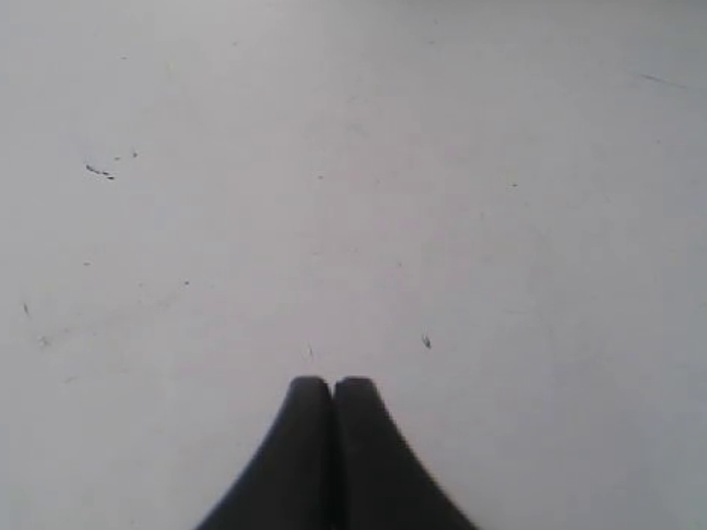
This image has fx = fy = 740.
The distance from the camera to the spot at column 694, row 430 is 0.224 m.
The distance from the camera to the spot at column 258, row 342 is 0.227 m.
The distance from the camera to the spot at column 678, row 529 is 0.204 m.
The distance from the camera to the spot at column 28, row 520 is 0.188 m.
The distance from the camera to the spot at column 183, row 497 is 0.194 m.
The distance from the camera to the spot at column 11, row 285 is 0.233 m.
